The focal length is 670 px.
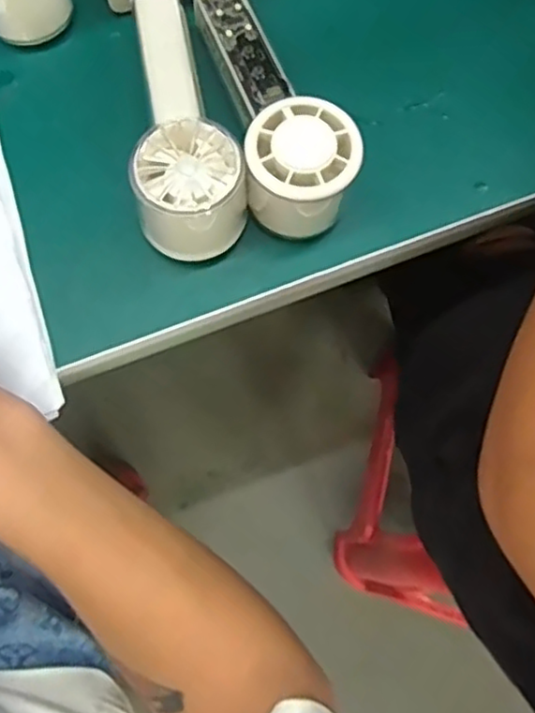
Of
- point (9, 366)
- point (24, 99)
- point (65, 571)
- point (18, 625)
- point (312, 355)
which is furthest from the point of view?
point (312, 355)

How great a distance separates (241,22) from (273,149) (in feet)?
0.32

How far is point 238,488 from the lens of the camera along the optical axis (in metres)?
1.07

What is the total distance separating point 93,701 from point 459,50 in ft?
1.58

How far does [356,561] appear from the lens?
1.01 m

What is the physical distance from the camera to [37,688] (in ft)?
1.54

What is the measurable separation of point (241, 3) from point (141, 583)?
0.31m

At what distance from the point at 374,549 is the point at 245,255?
65.5 cm

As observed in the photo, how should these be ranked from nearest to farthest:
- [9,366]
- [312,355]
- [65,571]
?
[65,571] → [9,366] → [312,355]

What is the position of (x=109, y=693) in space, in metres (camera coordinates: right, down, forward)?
(-0.109, 0.224, 0.489)

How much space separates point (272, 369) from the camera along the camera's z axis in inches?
41.76

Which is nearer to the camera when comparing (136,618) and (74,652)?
(136,618)

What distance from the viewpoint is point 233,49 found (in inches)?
13.73

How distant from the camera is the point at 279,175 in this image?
31.9 centimetres

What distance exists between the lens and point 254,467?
1.07 metres

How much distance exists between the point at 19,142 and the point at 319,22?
20.0cm

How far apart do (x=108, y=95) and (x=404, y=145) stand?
0.601 feet

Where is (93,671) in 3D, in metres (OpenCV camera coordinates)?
(-0.120, 0.210, 0.489)

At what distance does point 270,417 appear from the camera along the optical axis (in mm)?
1072

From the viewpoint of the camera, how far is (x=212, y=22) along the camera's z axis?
1.152 ft

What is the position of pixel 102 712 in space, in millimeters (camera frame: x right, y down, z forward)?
(-111, 231, 479)

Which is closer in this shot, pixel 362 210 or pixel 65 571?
pixel 65 571

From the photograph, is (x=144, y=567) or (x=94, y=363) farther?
(x=94, y=363)
